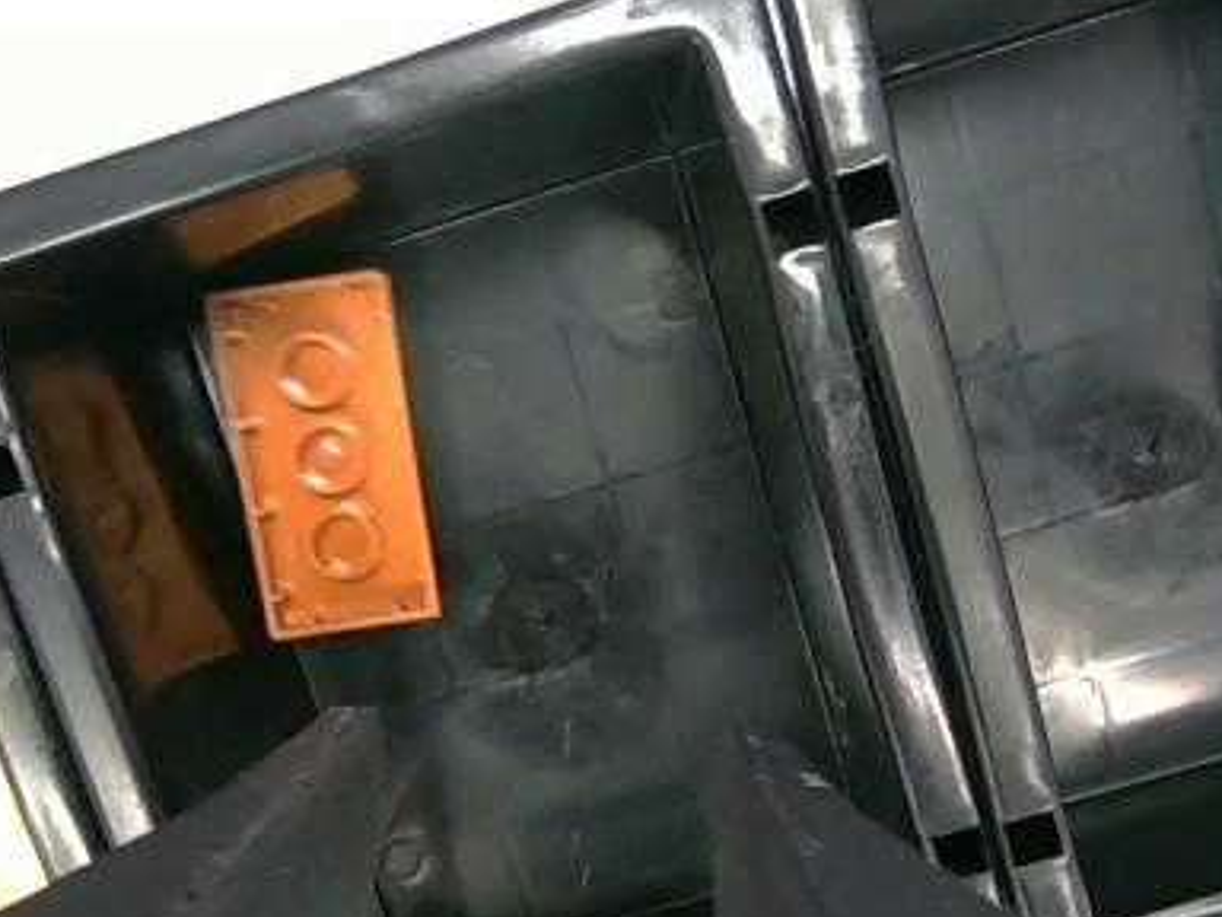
Prompt: Let me know whether the brown lego at <310, 358> exceeds 1 cm in width.
Response: Yes.

Prompt: How long would the brown lego at <310, 358> be if I held it up to a ruler? Use centimetres.
Response: 6.4 cm.

